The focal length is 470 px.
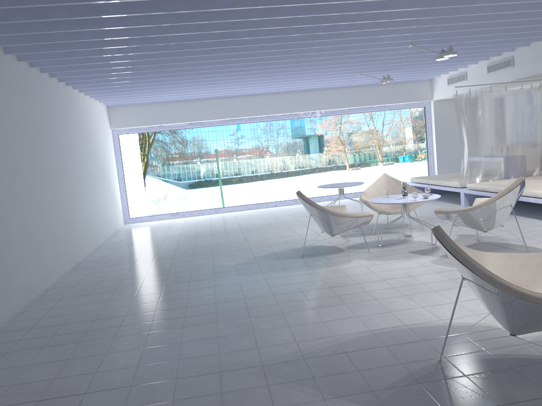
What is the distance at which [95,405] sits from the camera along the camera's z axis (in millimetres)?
2476

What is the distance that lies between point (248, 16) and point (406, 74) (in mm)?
5755

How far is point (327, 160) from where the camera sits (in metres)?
12.1

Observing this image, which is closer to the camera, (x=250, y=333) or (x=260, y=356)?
(x=260, y=356)

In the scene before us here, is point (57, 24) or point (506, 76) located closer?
point (57, 24)

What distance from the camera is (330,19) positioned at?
187 inches

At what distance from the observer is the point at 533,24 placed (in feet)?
19.0

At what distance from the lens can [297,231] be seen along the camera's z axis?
7085 mm

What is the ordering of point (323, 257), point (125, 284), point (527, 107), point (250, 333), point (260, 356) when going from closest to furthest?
point (260, 356) → point (250, 333) → point (125, 284) → point (323, 257) → point (527, 107)

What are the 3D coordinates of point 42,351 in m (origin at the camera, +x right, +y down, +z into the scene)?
(-1.61, 1.05, 3.31)

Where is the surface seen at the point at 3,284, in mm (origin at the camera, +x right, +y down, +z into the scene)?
(-2337, 710, 4101)

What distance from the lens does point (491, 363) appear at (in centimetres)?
251

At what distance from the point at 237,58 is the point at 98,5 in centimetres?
245

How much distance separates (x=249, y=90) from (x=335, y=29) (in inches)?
168

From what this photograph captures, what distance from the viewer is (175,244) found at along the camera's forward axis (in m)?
6.99

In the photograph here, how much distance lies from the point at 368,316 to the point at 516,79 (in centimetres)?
612

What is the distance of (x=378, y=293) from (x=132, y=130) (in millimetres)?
7394

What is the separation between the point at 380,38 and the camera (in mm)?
5896

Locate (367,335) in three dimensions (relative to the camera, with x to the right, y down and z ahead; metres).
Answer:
(0.62, 0.86, 3.03)

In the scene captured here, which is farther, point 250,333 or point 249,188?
point 249,188

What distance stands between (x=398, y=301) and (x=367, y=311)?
1.01 feet

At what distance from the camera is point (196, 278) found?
4899 mm

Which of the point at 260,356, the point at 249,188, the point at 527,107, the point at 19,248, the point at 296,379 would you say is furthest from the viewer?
the point at 249,188
